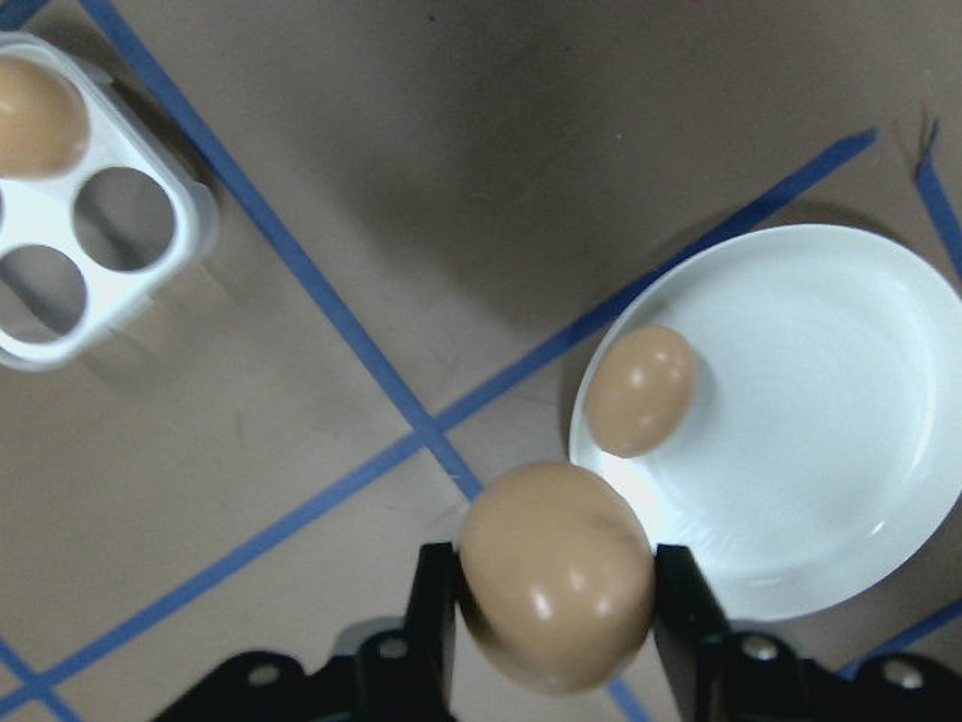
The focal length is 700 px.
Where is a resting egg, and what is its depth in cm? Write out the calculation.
Location: (639, 393)
Edges: (611, 452), (672, 330)
Size in the image = √((672 − 611)² + (452 − 330)²) = 136 px
True size ≈ 5.8 cm
Distance = focal length × true size ÷ size in the image = 700 × 5.8 ÷ 136 = 29.9 cm
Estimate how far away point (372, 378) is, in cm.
30.2
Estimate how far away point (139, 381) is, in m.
0.300
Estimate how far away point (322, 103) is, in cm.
27.2
